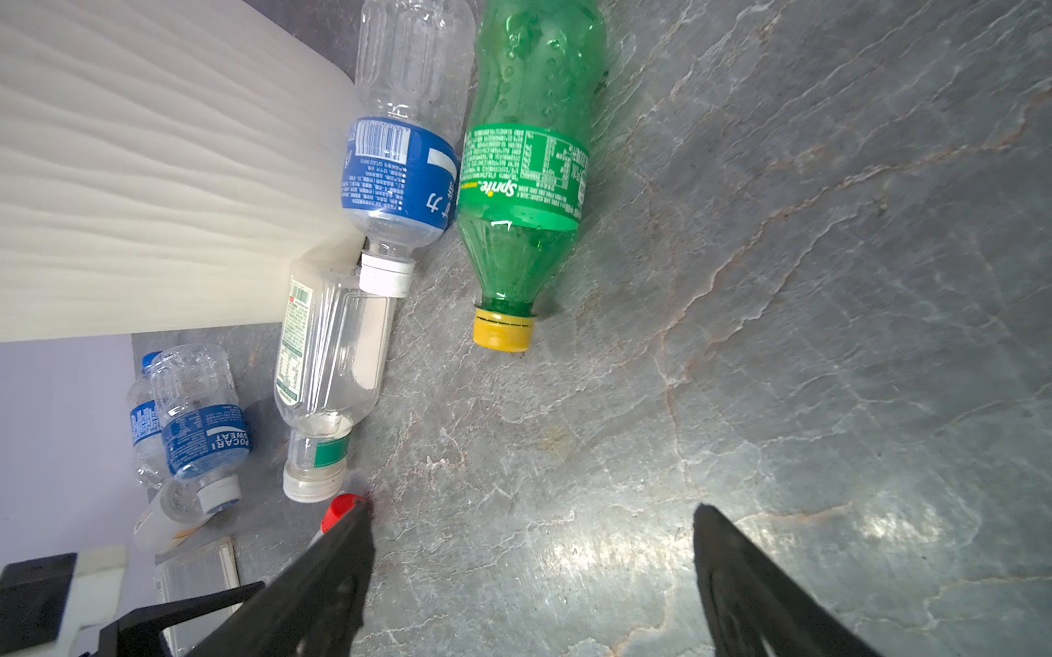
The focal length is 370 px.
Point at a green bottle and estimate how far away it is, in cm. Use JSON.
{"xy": [542, 39], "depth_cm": 15.8}
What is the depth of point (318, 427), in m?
0.255
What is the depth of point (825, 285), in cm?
14.8
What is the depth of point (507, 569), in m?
0.226
